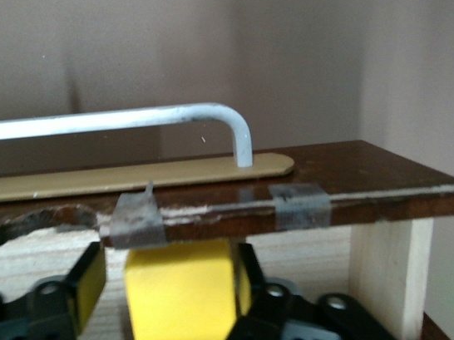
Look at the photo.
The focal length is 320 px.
Centering the claw on the block at (178, 285) means moving it 0.3 cm to the right and 0.5 cm down.
